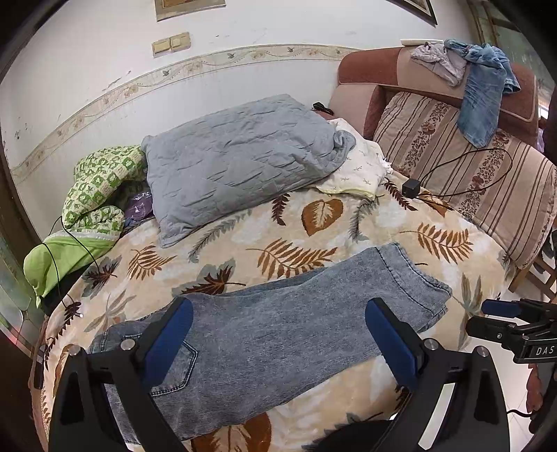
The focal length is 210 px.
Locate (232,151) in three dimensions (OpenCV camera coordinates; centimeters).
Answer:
(-13.1, -25.6, 57.4)

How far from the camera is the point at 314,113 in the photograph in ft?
2.259

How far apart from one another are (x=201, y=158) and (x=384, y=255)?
541mm

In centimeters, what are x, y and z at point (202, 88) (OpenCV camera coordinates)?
(-33.6, -67.2, 73.5)

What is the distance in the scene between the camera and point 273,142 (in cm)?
58.5

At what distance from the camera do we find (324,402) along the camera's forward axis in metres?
0.210

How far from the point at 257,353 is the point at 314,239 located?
285mm

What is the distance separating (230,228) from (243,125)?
1.127 feet

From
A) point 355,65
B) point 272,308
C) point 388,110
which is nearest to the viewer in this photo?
point 272,308

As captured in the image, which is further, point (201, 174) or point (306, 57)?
point (306, 57)

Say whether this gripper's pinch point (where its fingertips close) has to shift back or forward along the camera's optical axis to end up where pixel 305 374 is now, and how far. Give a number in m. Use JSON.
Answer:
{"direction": "forward", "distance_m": 0.094}

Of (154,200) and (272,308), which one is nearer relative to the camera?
(272,308)

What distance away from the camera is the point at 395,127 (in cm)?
64.5

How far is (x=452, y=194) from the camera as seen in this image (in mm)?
469

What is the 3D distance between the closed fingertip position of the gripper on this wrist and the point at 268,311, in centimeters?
19.7

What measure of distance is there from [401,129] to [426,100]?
18.2 cm

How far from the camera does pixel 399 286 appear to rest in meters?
0.309

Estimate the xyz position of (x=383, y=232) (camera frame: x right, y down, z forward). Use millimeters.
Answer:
(242, -16, 448)

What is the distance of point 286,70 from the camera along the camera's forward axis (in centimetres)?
81.5

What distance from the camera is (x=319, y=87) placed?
919 mm

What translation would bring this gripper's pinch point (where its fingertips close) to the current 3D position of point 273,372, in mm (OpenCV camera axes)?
(-5, 139, 111)

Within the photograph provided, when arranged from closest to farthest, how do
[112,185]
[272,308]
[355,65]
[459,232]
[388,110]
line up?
[272,308] < [459,232] < [112,185] < [388,110] < [355,65]

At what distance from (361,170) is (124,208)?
83.4cm

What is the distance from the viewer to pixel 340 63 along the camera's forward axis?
2.787 ft

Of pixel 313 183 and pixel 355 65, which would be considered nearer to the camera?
pixel 313 183

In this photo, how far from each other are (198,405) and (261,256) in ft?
1.048

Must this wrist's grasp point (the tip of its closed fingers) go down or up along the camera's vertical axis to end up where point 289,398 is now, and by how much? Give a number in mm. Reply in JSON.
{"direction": "down", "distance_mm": 161}
